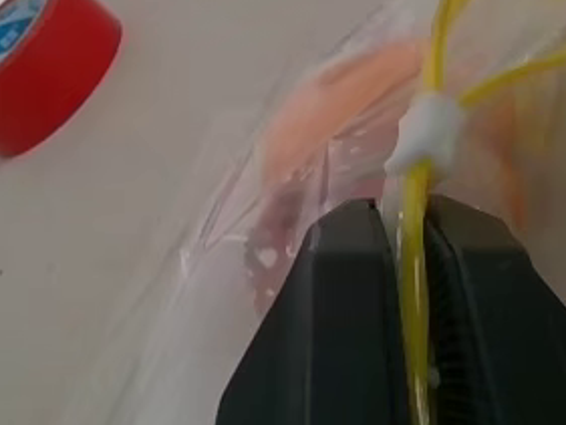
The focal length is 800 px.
Depth reading at pixel (x=47, y=224)? (Unit: cm) Roughly is fine.
Answer:
38
Nearer to camera: pixel (x=520, y=357), or pixel (x=75, y=119)?
Answer:
pixel (x=520, y=357)
I need the actual distance from pixel (x=13, y=174) to pixel (x=47, y=224), not the on-screen one. (Unit: cm) Roughly is fine.
Answer:
8
